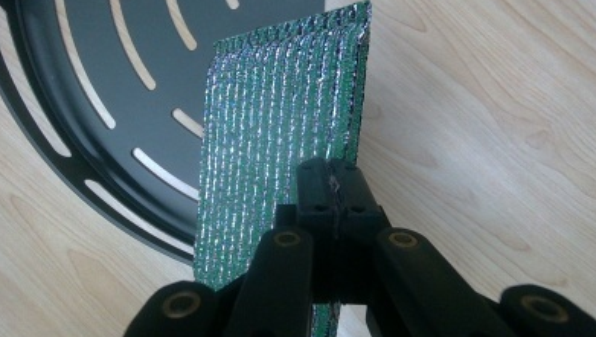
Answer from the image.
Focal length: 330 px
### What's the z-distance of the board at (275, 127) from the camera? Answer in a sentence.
The board at (275, 127) sits about 15.2 cm away.

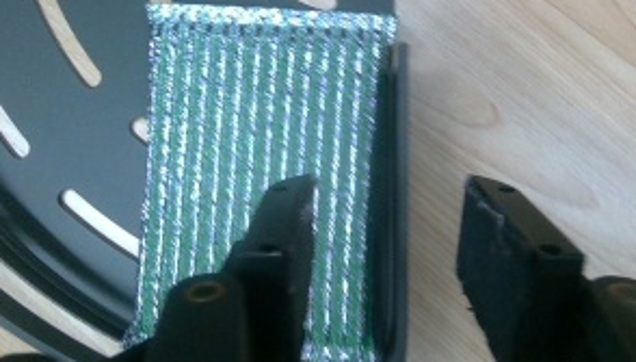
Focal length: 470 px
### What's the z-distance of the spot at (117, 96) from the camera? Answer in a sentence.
The spot at (117, 96) sits about 19.2 cm away.

